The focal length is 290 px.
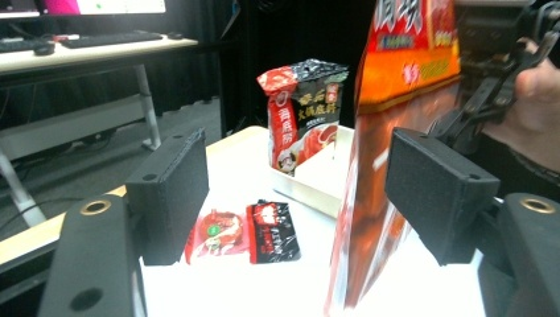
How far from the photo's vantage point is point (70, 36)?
56.84 inches

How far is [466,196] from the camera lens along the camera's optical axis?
7.2cm

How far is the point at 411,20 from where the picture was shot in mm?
141

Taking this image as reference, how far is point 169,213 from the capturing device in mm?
80

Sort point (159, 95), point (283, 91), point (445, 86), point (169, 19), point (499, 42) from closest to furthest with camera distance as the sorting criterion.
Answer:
1. point (445, 86)
2. point (499, 42)
3. point (283, 91)
4. point (169, 19)
5. point (159, 95)

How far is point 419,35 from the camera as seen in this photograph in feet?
0.495

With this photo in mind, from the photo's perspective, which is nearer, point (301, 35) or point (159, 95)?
point (301, 35)

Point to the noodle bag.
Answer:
[388, 132]

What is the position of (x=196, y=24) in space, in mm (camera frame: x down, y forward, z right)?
(-1100, 2332, -686)

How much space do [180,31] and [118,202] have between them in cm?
248.9

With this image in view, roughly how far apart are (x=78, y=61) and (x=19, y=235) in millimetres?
833

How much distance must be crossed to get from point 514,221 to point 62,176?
209.1 cm

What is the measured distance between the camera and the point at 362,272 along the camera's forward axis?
0.176 metres

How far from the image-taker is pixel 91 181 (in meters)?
1.639

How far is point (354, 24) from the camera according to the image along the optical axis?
107.7 centimetres

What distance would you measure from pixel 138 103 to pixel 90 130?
31.1 cm

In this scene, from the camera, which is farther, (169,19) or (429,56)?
(169,19)

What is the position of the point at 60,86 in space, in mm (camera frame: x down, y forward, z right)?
(-443, 1733, -1341)
